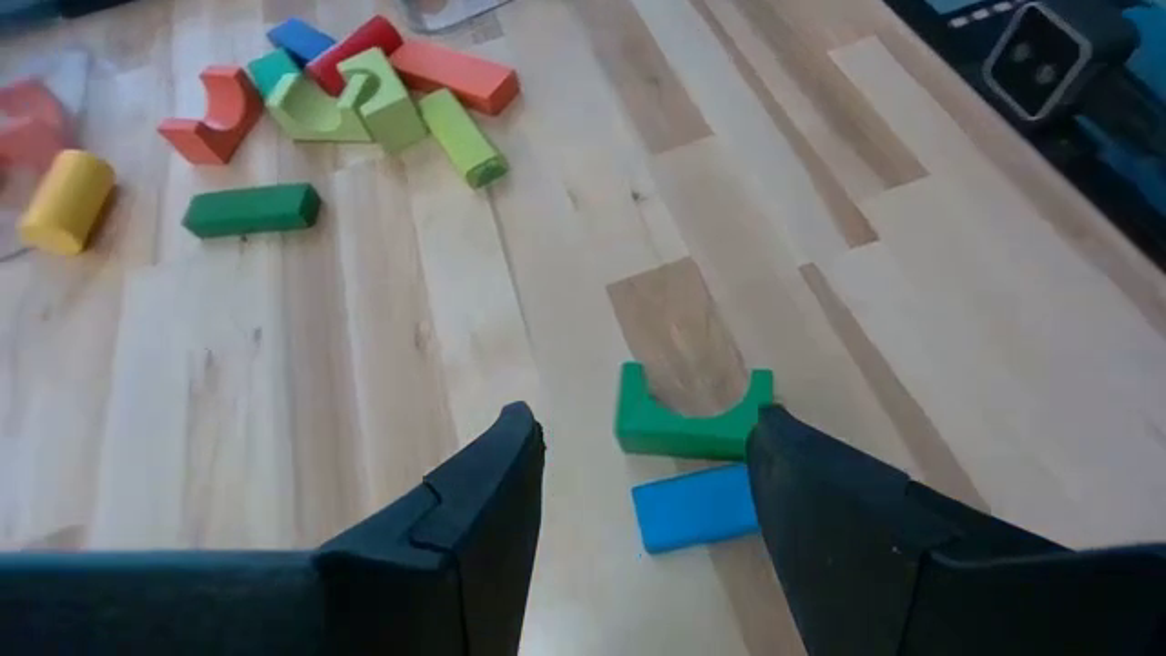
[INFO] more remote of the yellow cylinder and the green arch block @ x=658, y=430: the yellow cylinder
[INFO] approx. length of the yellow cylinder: 6.5 centimetres
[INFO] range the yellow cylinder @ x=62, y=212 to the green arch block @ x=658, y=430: 37.7 centimetres
